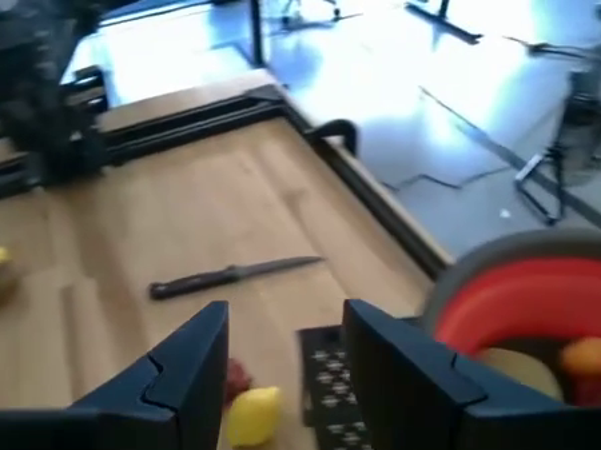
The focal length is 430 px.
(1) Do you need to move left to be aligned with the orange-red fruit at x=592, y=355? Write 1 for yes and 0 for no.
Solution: 0
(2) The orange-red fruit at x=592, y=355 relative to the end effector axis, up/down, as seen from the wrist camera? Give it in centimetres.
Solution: 9.7 cm down
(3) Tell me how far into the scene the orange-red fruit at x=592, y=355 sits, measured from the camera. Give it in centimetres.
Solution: 25.3 cm
